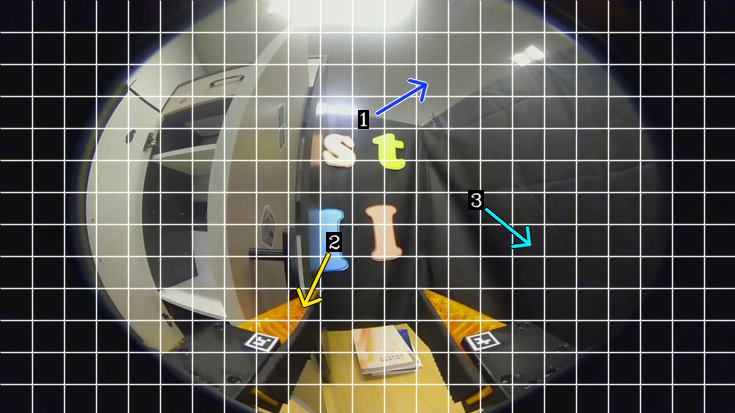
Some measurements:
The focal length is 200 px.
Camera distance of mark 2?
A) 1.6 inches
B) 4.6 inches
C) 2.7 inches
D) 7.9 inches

B

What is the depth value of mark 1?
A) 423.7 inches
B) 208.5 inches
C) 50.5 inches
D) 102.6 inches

C

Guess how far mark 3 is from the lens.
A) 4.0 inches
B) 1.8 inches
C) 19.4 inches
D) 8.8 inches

C

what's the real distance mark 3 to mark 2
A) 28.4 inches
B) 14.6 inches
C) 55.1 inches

A

